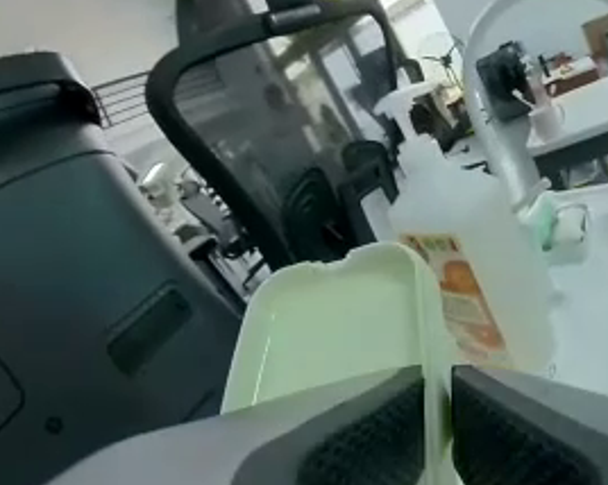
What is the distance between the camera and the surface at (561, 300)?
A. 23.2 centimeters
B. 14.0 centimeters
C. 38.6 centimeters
C
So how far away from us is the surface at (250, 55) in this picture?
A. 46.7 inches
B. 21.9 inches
B
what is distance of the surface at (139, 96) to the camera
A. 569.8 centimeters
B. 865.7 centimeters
A
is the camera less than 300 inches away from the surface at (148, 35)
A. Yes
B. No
A
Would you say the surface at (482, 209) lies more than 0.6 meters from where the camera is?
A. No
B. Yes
A
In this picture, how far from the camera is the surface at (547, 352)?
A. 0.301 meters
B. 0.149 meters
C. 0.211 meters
A
